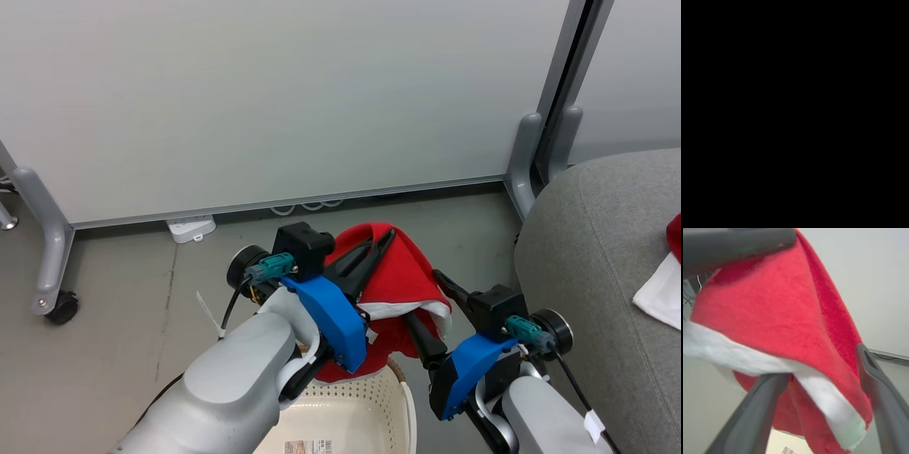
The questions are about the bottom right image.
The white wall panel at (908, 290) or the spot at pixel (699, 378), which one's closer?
the white wall panel at (908, 290)
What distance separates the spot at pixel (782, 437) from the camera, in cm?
51.3 centimeters
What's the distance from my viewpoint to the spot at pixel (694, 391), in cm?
76.5 centimeters
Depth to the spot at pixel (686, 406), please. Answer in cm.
70.8 centimeters
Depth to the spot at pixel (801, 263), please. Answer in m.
0.085 meters
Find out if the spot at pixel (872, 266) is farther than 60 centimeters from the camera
nope
